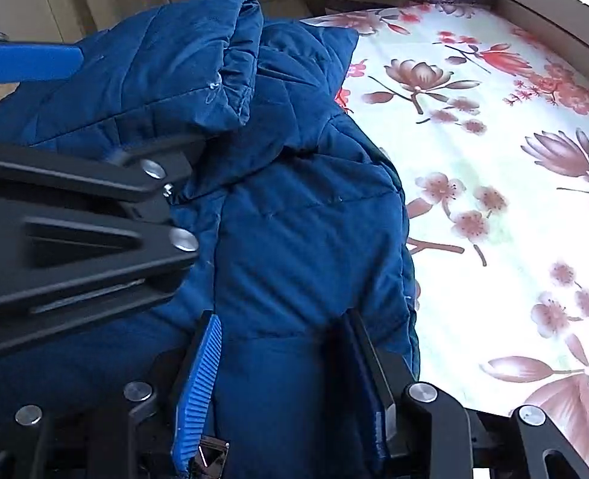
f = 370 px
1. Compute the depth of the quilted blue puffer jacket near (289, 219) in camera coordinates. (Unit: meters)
about 0.140 meters
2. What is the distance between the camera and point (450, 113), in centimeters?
about 21.9 centimeters
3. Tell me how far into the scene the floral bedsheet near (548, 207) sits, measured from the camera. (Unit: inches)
about 6.3 inches
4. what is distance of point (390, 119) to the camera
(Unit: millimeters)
about 220 millimeters
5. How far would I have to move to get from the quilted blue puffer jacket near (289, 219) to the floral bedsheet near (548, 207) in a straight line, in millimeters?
about 137 millimeters
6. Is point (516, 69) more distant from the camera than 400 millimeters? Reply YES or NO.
NO
